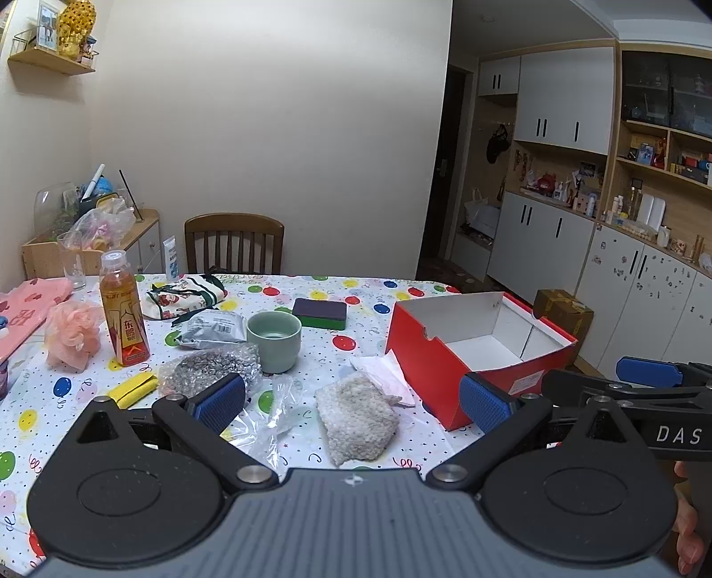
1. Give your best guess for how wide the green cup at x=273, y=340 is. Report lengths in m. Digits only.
0.076
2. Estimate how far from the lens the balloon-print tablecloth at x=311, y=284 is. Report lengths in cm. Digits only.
80.8
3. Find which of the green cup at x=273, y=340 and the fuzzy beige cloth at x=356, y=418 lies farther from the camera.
green cup
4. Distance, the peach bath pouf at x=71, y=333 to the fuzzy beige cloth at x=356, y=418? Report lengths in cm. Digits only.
44.9
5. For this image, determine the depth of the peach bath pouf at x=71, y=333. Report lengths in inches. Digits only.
14.8
